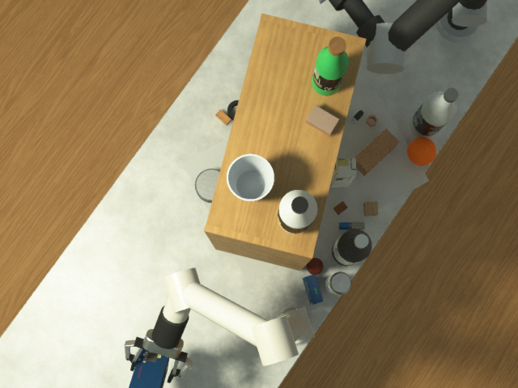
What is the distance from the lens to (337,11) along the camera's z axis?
2.19 m

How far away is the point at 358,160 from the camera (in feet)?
6.79

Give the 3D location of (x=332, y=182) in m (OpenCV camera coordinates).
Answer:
(0.184, -0.029, 2.083)

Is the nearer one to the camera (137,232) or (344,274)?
(344,274)

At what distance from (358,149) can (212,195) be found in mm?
394

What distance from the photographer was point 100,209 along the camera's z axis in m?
2.11

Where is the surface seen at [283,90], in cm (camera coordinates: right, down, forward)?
(5.0, -20.8, 167.2)

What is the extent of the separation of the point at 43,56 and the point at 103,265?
1.03 metres

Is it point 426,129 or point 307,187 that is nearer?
point 307,187

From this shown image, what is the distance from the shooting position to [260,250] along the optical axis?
5.744 ft

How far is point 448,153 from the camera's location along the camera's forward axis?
109.46 inches

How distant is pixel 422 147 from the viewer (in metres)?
2.07

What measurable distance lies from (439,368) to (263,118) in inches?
53.83

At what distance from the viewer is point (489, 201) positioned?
108.57 inches

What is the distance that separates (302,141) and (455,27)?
0.71m

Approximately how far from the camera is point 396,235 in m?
2.74
